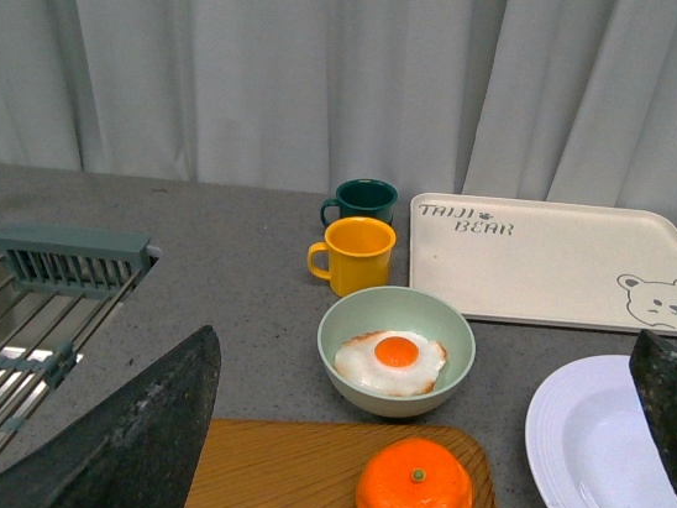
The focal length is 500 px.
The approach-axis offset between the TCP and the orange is 0.104 m.
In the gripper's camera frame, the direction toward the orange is down.
